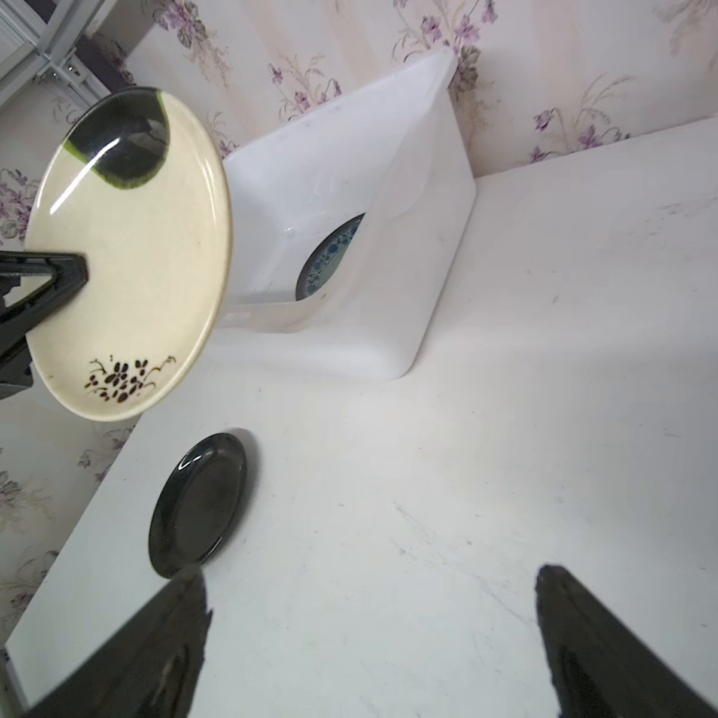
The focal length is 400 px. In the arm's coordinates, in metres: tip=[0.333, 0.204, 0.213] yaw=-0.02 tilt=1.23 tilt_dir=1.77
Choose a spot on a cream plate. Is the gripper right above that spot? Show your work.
Cream plate: pixel (130, 205)
Spot straight below the gripper: (557, 659)
Gap right in the image ≈ -0.108 m
Gap up in the image ≈ 0.173 m
Image right, in the arm's axes = (cos(yaw), sin(yaw)) = (cos(-0.02), sin(-0.02)) = (1.000, -0.020)
Image up, in the arm's axes = (-sin(yaw), cos(yaw)) = (0.020, 1.000)
Move = gap right × image right + gap up × image up = -0.108 × (1.000, -0.020) + 0.173 × (0.020, 1.000) = (-0.105, 0.175) m
Goal = tip + move = (0.333, 0.204) + (-0.105, 0.175) = (0.228, 0.379) m
Length of the move = √((-0.105)² + 0.175²) = 0.204 m
Lined up (within 0.02 m)? 0.204 ≥ 0.02, so no
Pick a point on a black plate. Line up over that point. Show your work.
Black plate: pixel (194, 512)
Spot straight below the gripper: (557, 659)
Gap right in the image ≈ -0.352 m
Gap up in the image ≈ 0.147 m
Image right, in the arm's axes = (cos(yaw), sin(yaw)) = (cos(-0.02), sin(-0.02)) = (1.000, -0.020)
Image up, in the arm's axes = (-sin(yaw), cos(yaw)) = (0.020, 1.000)
Move = gap right × image right + gap up × image up = -0.352 × (1.000, -0.020) + 0.147 × (0.020, 1.000) = (-0.349, 0.154) m
Goal = tip + move = (0.333, 0.204) + (-0.349, 0.154) = (-0.016, 0.358) m
Length of the move = √((-0.349)² + 0.154²) = 0.381 m
Lined up before the move (within 0.02 m)? 0.381 ≥ 0.02, so no
